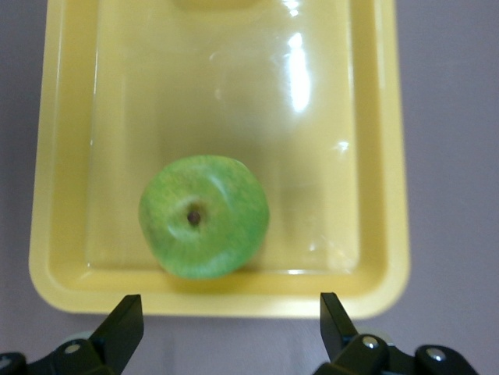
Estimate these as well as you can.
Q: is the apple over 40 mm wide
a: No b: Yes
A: b: Yes
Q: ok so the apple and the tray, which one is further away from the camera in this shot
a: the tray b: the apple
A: a: the tray
